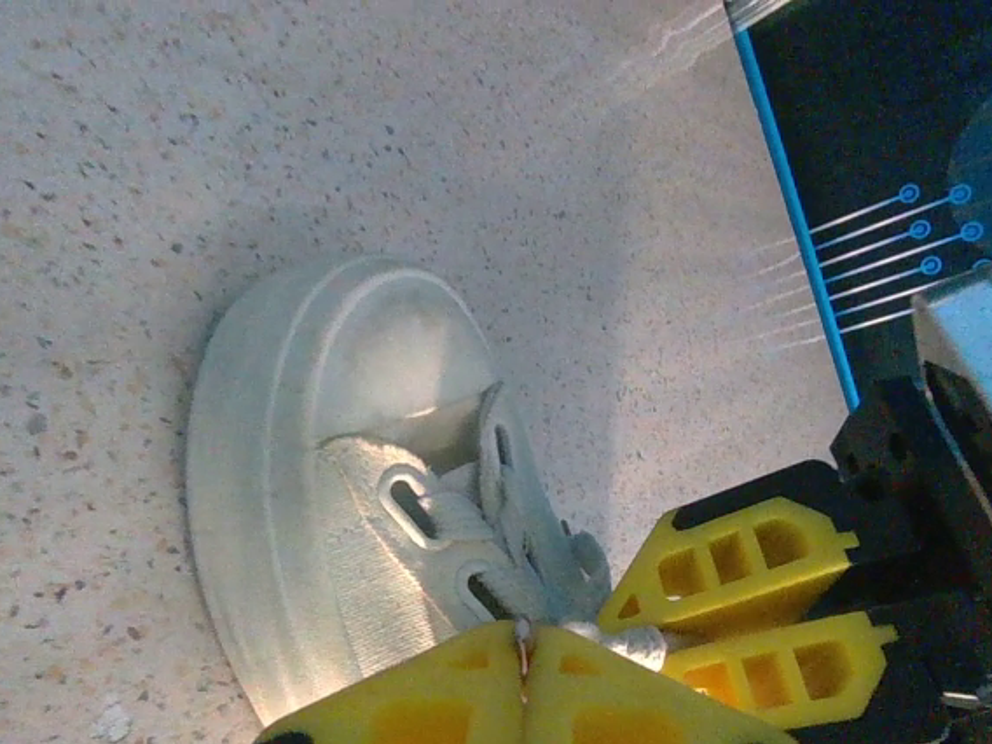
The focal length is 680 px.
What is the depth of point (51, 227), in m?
0.169
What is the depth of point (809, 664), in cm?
14.2
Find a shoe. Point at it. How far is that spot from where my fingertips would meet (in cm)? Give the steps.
Where the fingertips would meet: pixel (524, 668), depth ≈ 9.3 cm
Shoe: pixel (372, 519), depth ≈ 16.7 cm
Ahead = object depth - fingertip depth = 16.7 - 9.3 = 7.4 cm
Right of the fingertips ≈ -3.6 cm
Down from the fingertips ≈ -0.9 cm
Total distance = sqrt(ahead^2 + right^2 + down^2) = sqrt(7.4^2 + (-3.6)^2 + (-0.9)^2) = 8.3 cm
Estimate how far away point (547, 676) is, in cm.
7.5
